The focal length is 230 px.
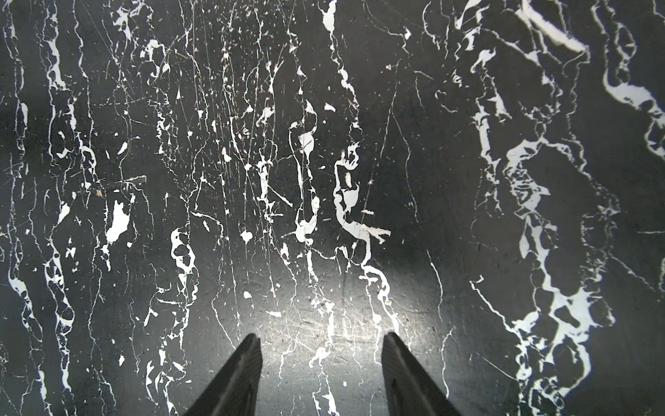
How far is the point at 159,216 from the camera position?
0.237 m

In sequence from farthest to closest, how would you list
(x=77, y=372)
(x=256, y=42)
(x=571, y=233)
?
(x=77, y=372) → (x=256, y=42) → (x=571, y=233)

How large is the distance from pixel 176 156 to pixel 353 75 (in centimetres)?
18.9

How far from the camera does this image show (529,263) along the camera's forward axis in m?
0.179

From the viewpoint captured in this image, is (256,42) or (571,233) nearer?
(571,233)

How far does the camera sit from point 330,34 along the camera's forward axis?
0.700ft

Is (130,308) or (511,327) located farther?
(130,308)

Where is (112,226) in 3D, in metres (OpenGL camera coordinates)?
(-0.223, -0.015, -0.247)

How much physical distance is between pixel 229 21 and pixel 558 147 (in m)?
0.310

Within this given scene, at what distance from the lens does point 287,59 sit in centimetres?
22.0

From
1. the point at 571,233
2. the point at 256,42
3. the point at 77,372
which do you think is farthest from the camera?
the point at 77,372

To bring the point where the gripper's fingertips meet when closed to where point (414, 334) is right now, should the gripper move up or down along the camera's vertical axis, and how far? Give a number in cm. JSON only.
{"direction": "down", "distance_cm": 4.4}

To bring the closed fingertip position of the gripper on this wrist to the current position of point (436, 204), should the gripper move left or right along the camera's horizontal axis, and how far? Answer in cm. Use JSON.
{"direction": "right", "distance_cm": 9.4}

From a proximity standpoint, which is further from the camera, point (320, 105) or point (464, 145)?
point (320, 105)

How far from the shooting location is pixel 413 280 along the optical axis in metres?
0.193

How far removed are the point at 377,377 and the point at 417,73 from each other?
243 millimetres

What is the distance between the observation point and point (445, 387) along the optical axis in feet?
0.610

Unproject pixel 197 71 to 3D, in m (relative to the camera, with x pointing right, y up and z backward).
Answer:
(-0.126, 0.131, -0.235)

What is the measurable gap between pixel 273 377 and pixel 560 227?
26.2cm

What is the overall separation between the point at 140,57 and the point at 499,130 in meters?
0.356

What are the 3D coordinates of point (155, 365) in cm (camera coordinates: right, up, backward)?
(-16.7, -14.5, -23.3)

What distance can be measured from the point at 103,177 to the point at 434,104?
0.339 m

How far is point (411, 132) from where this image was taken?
19.8 centimetres

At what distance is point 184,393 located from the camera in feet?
0.744

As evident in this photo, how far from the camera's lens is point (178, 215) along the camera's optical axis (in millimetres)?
233

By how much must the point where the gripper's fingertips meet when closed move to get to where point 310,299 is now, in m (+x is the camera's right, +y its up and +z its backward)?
(-0.011, -0.023, -0.112)

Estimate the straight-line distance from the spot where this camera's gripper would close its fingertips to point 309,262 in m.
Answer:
0.115
